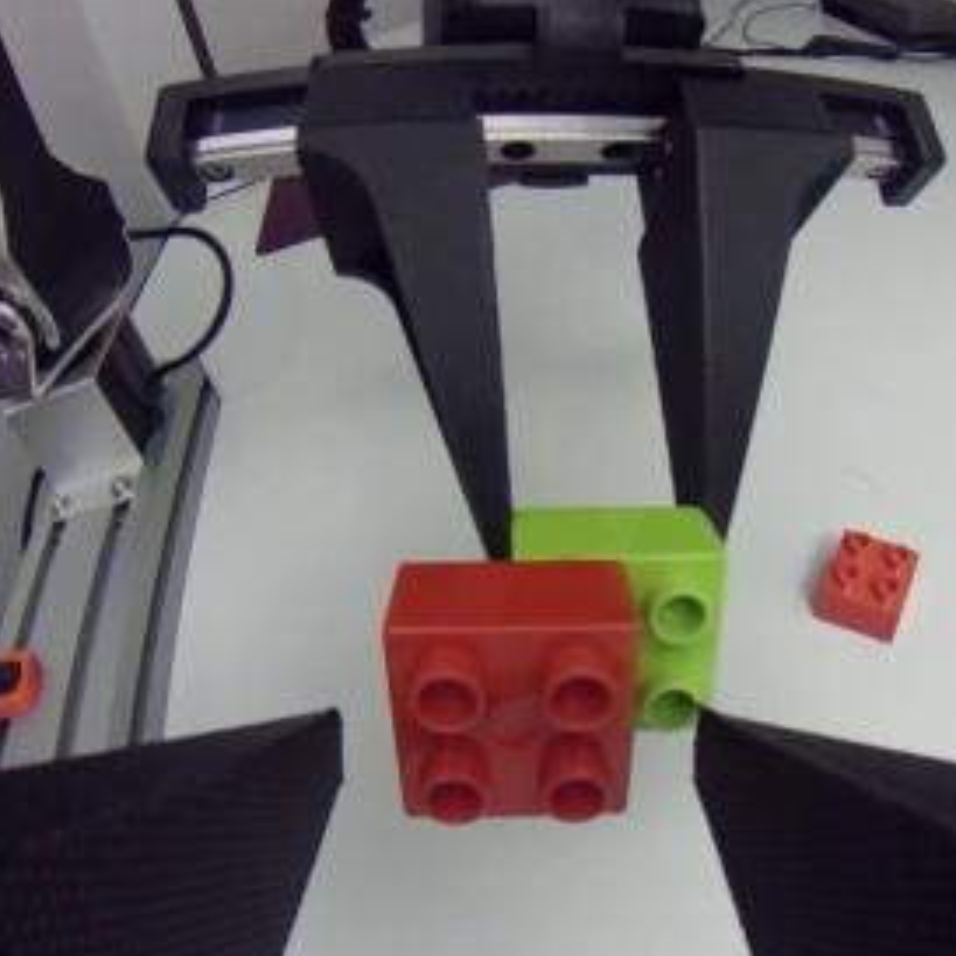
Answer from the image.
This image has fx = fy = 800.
Prompt: From this photo, how wide is the red brick?
Response: 3.0 centimetres.

